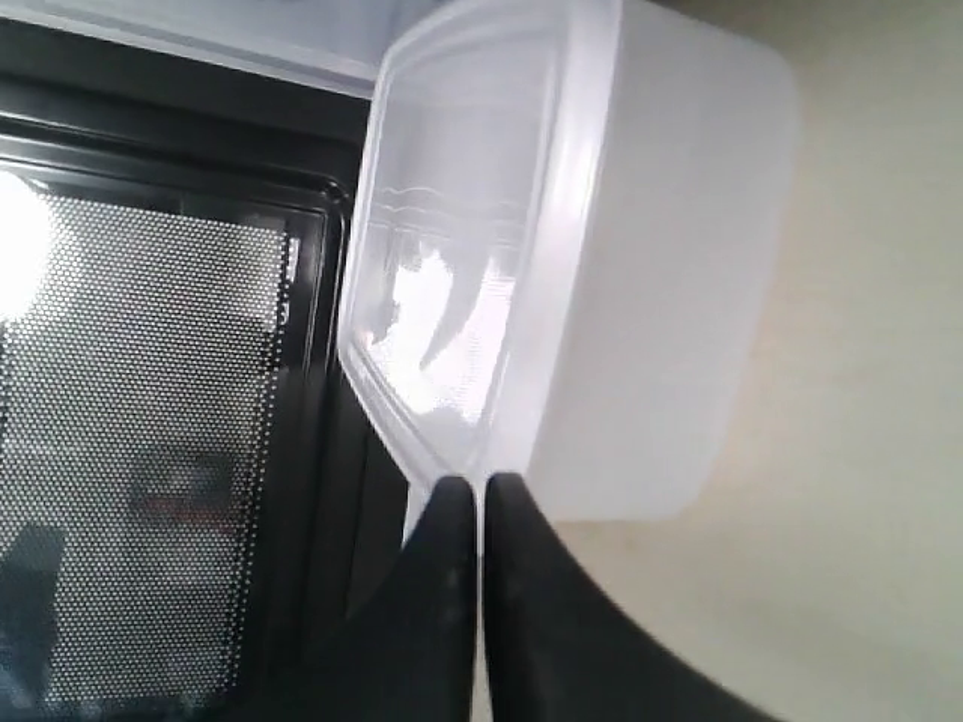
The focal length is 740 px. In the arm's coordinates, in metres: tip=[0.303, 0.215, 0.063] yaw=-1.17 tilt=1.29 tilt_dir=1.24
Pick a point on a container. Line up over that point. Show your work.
Container: at (601, 254)
Going straight down, the gripper lands at: (839, 544)
Gap right in the picture: about -0.002 m
Gap up in the picture: about 0.055 m
Picture right, in the arm's axes = (cos(yaw), sin(yaw)) = (cos(-1.17), sin(-1.17)) = (0.390, -0.921)
Picture up, in the arm's axes = (-sin(yaw), cos(yaw)) = (0.921, 0.390)
Move = gap right * picture right + gap up * picture up = -0.002 * (0.390, -0.921) + 0.055 * (0.921, 0.390) = (0.050, 0.023) m
New position = tip + move = (0.303, 0.215) + (0.050, 0.023) = (0.353, 0.238) m
Distance to move = sqrt(0.050^2 + 0.023^2) = 0.055 m
Lined up before moving (within 0.02 m)? 0.055 >= 0.02, so no
